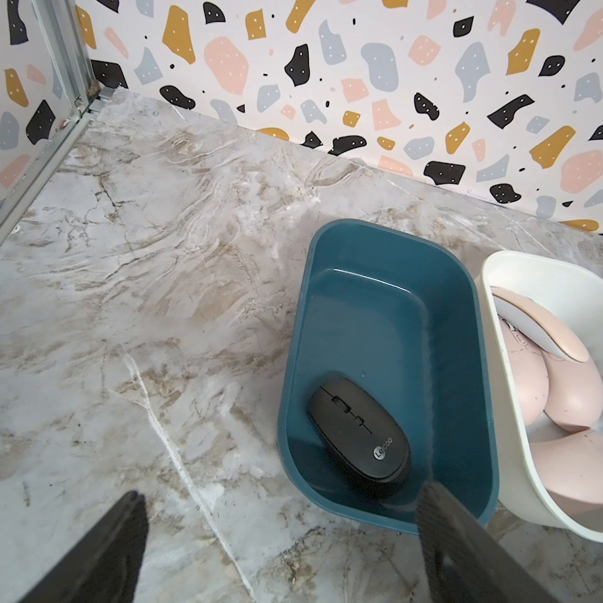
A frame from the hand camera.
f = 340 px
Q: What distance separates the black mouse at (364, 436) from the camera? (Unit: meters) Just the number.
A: 0.274
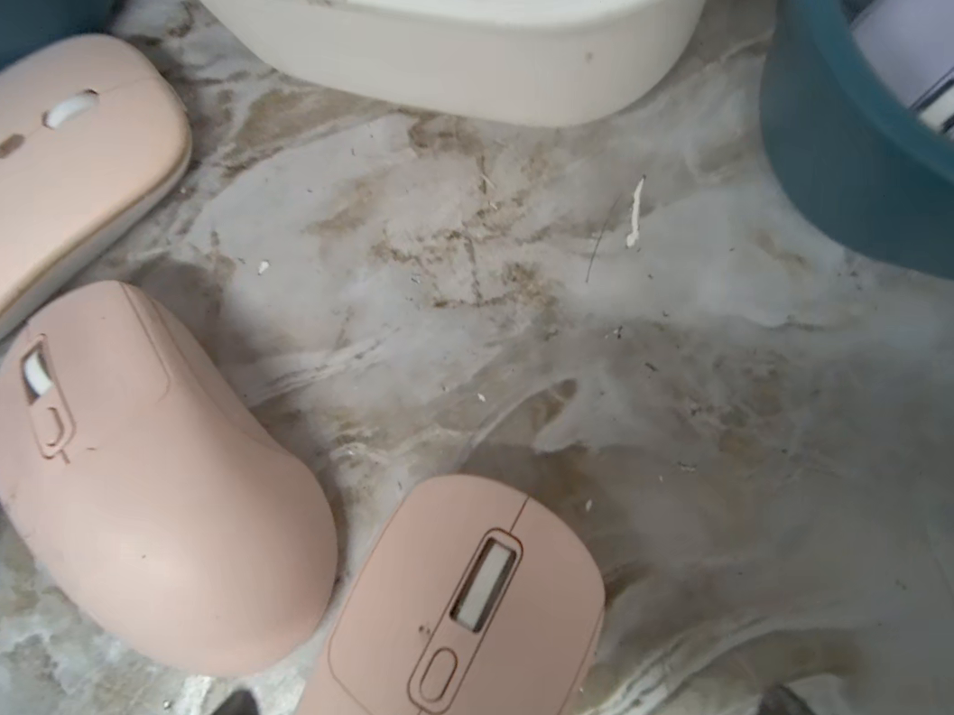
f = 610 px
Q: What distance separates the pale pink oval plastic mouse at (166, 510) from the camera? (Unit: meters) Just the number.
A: 0.143
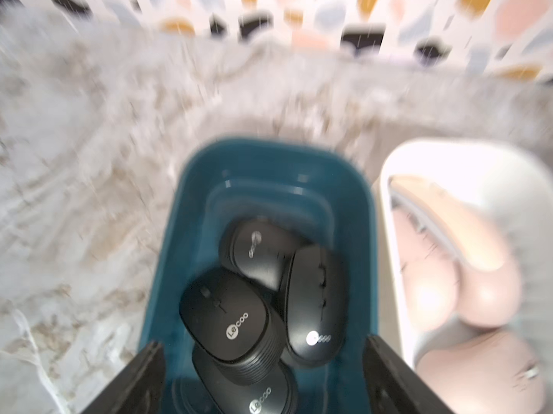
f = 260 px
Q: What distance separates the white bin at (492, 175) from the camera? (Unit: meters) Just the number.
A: 0.248
